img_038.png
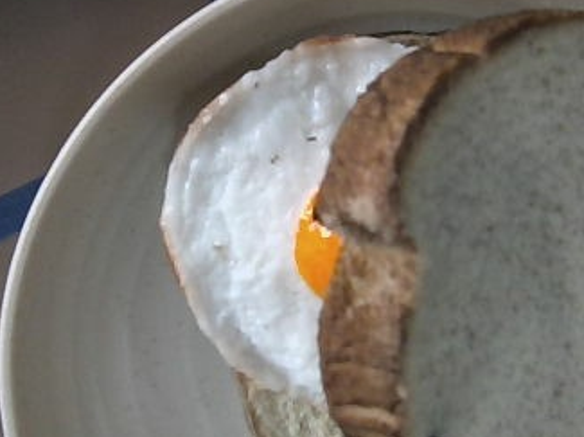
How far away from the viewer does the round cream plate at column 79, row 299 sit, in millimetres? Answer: 202mm
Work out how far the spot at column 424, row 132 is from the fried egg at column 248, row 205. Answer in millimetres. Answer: 64mm
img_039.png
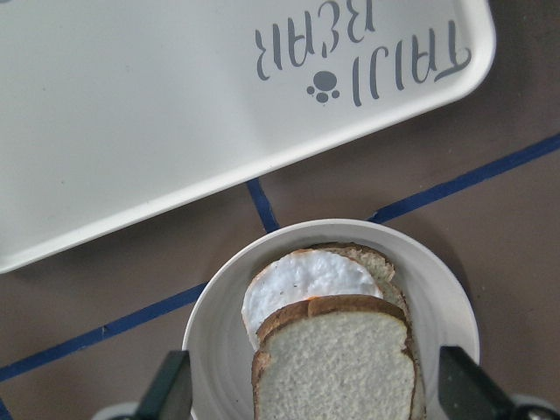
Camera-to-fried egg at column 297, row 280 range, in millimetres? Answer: 259mm
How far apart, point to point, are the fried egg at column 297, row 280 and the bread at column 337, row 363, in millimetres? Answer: 55mm
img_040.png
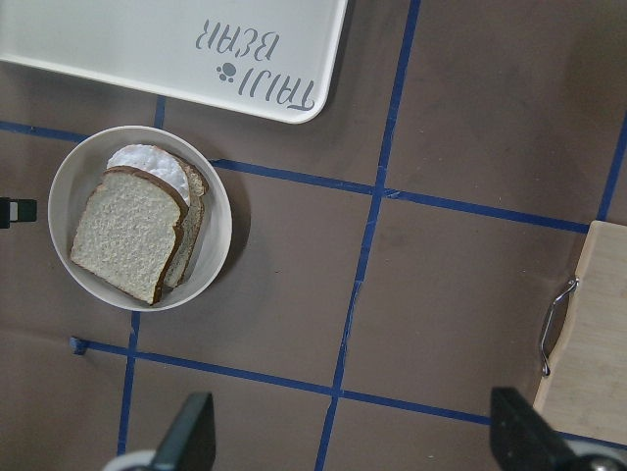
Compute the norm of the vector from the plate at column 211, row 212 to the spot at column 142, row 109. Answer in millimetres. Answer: 131mm
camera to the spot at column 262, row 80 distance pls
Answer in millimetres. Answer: 473mm
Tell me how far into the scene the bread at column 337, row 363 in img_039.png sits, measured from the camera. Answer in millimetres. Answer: 247mm
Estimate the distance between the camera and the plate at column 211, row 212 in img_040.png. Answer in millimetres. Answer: 500mm
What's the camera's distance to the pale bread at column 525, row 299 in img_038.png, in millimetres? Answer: 158mm
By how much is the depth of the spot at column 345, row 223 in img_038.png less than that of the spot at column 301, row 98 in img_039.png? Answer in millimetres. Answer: 123mm
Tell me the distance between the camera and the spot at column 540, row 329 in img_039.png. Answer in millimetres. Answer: 298mm
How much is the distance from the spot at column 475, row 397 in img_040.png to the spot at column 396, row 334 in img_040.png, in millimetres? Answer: 120mm
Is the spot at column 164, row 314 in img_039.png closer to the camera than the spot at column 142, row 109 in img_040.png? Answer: yes
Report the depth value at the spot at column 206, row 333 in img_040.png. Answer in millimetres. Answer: 529mm
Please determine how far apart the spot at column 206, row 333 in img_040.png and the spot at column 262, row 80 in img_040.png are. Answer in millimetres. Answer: 289mm
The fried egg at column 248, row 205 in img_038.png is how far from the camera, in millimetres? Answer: 190mm
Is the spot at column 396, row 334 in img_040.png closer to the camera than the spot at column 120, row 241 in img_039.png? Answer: no
